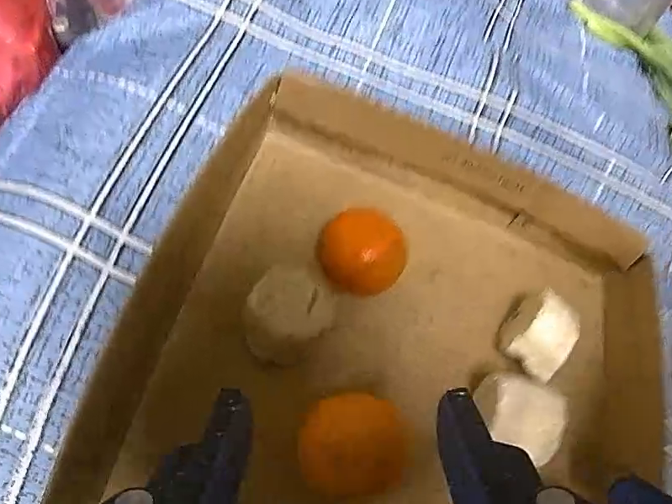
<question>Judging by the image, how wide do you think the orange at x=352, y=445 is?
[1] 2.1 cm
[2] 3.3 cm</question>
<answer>2</answer>
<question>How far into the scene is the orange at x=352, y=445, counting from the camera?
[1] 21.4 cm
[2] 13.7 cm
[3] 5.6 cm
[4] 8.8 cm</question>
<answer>2</answer>
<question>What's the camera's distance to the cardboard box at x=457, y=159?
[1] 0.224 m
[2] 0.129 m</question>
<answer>1</answer>
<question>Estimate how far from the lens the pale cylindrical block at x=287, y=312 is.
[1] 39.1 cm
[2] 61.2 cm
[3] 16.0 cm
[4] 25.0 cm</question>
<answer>3</answer>
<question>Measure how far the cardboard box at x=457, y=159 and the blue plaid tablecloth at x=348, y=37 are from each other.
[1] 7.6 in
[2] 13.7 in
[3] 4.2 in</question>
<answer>3</answer>
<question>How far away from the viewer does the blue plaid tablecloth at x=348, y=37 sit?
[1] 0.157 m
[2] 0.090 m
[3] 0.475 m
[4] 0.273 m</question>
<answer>4</answer>
